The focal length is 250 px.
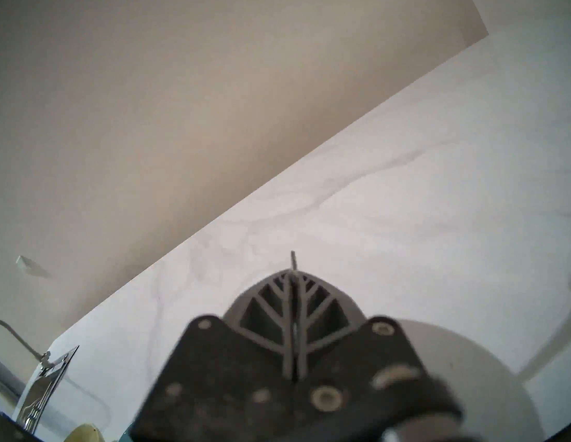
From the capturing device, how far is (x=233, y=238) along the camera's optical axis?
0.55 m

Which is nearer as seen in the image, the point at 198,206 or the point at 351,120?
the point at 351,120

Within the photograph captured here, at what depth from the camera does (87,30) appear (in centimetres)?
62.3

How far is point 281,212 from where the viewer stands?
0.49m

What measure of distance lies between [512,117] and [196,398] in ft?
1.29

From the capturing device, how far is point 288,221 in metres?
0.44

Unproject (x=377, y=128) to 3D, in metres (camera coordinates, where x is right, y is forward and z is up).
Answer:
(0.193, 0.506, 0.194)

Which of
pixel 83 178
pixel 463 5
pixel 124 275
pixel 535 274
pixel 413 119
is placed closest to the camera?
pixel 535 274

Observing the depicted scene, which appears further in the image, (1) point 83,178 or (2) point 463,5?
(1) point 83,178

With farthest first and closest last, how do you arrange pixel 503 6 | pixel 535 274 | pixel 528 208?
pixel 503 6 > pixel 528 208 > pixel 535 274

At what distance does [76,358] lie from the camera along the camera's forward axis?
0.63 metres

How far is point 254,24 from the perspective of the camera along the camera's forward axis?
0.65 meters

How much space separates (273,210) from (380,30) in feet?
2.09

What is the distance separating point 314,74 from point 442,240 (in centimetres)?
68.9

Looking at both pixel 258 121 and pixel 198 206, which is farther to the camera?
pixel 198 206

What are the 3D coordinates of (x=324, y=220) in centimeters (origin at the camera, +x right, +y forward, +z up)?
(5.5, 36.2, 0.0)

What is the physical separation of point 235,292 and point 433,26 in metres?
0.91

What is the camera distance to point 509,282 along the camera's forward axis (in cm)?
14.1

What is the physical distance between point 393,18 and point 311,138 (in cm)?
44.3

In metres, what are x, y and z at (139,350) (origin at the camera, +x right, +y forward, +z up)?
(-0.253, 0.417, -0.226)

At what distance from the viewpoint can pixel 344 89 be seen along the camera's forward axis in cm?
73.6

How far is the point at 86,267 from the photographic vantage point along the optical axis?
3.465ft

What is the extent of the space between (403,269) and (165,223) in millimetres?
932
